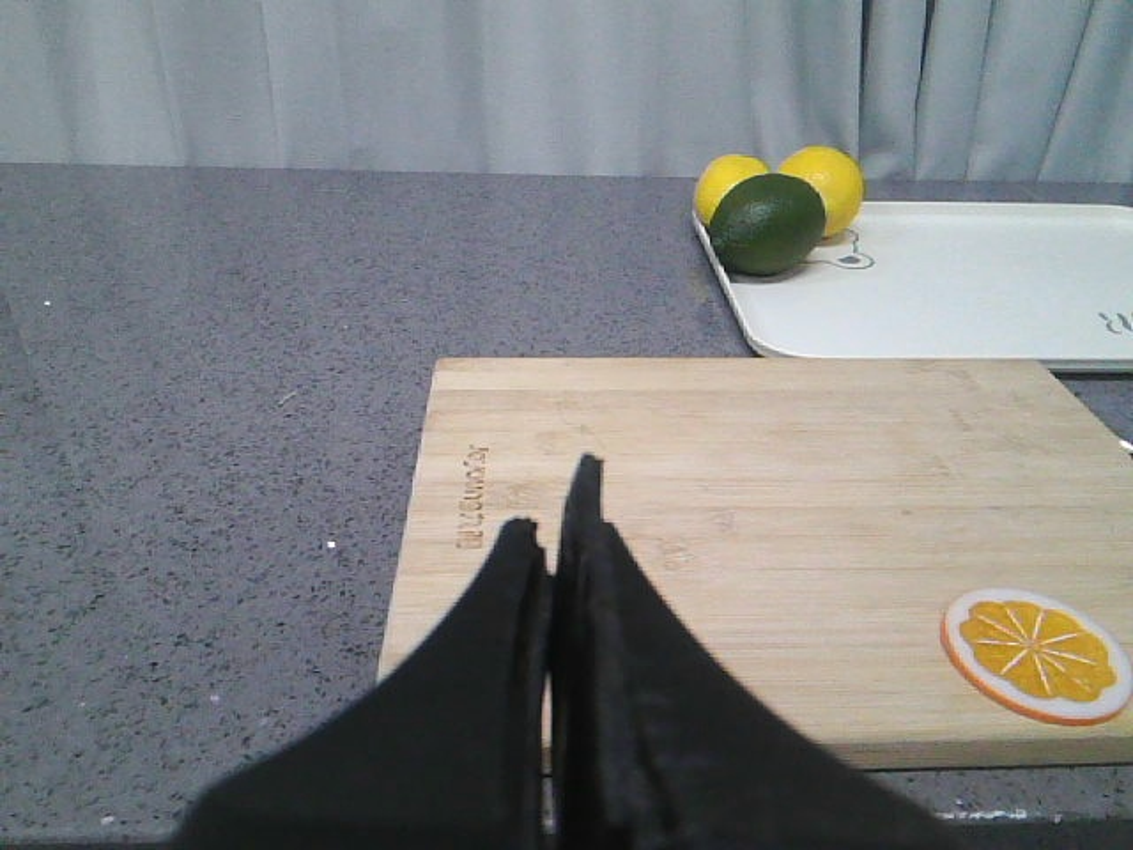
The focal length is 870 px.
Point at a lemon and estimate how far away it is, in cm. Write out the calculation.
Pixel: (836, 176)
Edges: (804, 148), (854, 218)
Span in the image = √((854 - 804)² + (218 - 148)²) = 86 px
True span ≈ 6.4 cm
Distance = focal length × true span / span in the image = 870 × 6.4 / 86 = 64.7 cm
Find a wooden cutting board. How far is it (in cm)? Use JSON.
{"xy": [808, 505], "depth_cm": 36.1}
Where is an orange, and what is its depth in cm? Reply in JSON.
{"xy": [1020, 645], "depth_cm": 29.6}
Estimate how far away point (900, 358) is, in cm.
47.4
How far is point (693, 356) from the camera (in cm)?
50.4
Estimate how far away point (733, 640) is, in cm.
29.7
